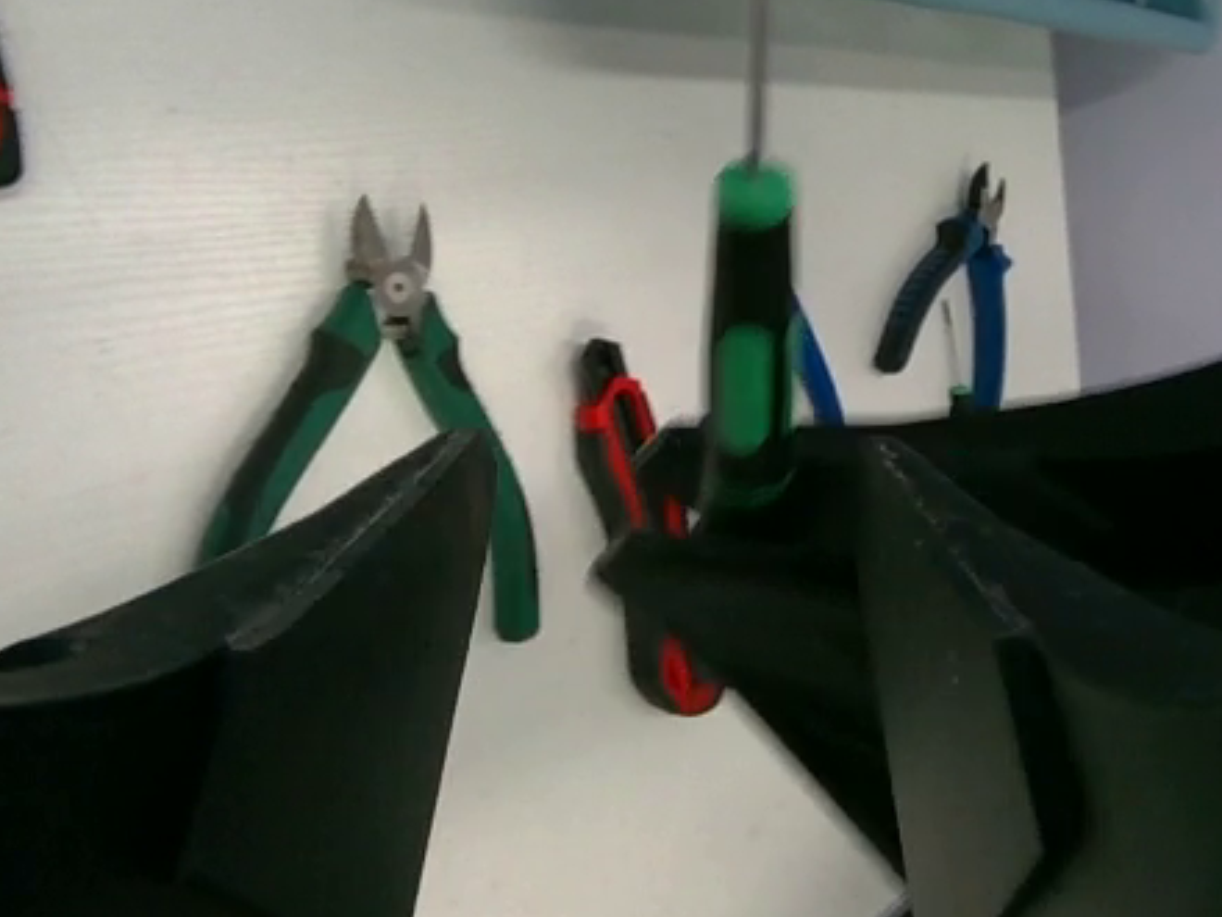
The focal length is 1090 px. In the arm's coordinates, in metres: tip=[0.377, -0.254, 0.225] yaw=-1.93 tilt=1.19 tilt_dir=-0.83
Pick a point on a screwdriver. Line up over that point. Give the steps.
Screwdriver: at (754, 329)
Spot straight below the gripper: (118, 438)
Offset right in the image ≈ 0.017 m
Offset up in the image ≈ 0.018 m
Image right, in the arm's axes = (cos(yaw), sin(yaw)) = (cos(-1.93), sin(-1.93)) = (-0.352, -0.936)
Image up, in the arm's axes = (-sin(yaw), cos(yaw)) = (0.936, -0.352)
Move = offset right × image right + offset up × image up = 0.017 × (-0.352, -0.936) + 0.018 × (0.936, -0.352) = (0.011, -0.022) m
Target = tip + move = (0.377, -0.254) + (0.011, -0.022) = (0.388, -0.276) m
Distance to move = √(0.011² + (-0.022)²) = 0.025 m
Lined up before moving (within 0.02 m)? 0.025 ≥ 0.02, so no
